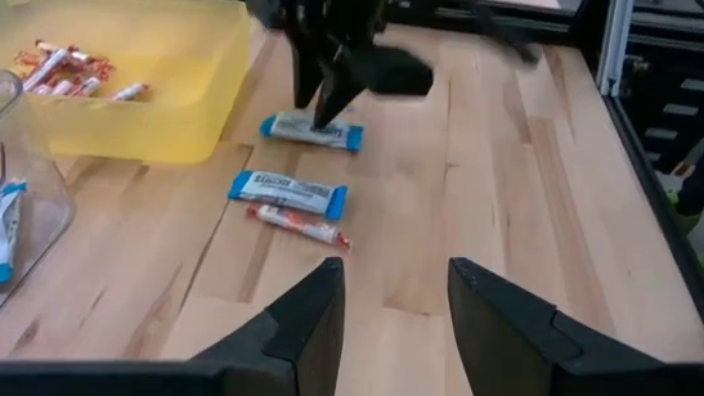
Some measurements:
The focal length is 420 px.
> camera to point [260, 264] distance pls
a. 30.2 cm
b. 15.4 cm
a
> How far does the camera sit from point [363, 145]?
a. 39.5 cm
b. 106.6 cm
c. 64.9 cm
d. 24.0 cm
a
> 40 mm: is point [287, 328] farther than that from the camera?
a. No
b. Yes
b
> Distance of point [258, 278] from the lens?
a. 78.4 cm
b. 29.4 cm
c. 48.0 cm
b
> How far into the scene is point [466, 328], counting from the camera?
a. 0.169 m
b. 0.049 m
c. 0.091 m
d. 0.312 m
c
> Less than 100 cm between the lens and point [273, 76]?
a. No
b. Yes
b
